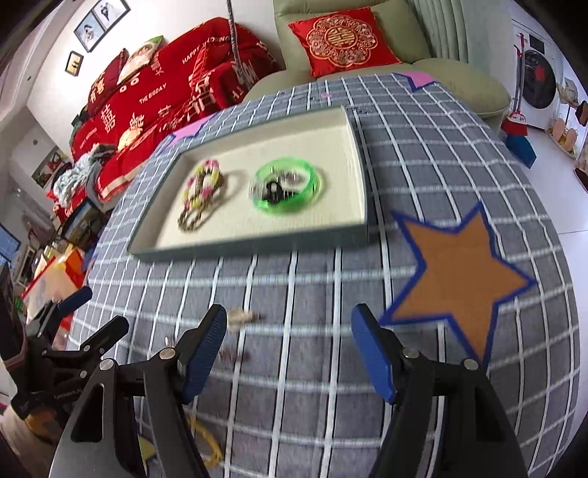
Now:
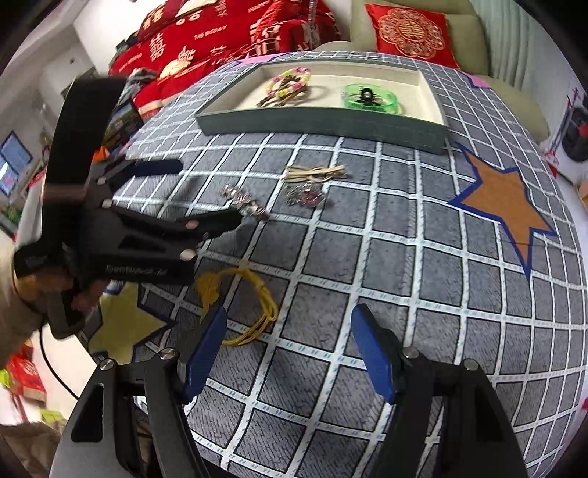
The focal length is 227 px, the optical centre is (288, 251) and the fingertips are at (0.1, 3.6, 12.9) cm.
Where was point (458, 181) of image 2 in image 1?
[391, 284]
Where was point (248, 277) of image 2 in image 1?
[197, 427]
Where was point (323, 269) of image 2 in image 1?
[249, 417]
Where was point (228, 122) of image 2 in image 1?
[154, 257]
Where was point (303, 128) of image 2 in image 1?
[218, 252]
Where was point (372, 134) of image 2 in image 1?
[286, 244]
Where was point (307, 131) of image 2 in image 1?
[222, 254]
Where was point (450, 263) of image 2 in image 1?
[368, 402]
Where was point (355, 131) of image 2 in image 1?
[267, 247]
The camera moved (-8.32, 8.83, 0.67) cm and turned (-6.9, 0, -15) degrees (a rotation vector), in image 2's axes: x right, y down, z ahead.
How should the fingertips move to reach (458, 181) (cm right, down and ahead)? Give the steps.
In image 1: (391, 284)
Lens distortion: too large to triangulate
Depth by eye ~ 15.5 cm
Right of the camera ~ 15.5 cm
Down from the camera ~ -6.3 cm
From the fingertips = (right, down, depth) - fingertips = (15.5, -6.3, 15.5) - (0.1, 3.6, 12.9) = (15.4, -9.9, 2.6) cm
Would the fingertips close on that exact spot? no
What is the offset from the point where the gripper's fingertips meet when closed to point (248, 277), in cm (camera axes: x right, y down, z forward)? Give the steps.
In image 1: (197, 427)
Lens distortion: too large to triangulate
Depth by eye ~ 15.2 cm
Right of the camera = (x - centre x) * depth / focal length = (248 - 288) * 15.2 / 227 = -2.7 cm
Down from the camera = (y - centre y) * depth / focal length = (277 - 251) * 15.2 / 227 = 1.7 cm
From the fingertips = (right, down, depth) - fingertips = (-2.7, 1.7, 15.2) - (0.1, 3.6, 12.9) = (-2.8, -1.9, 2.3) cm
Would the fingertips close on that exact spot? no
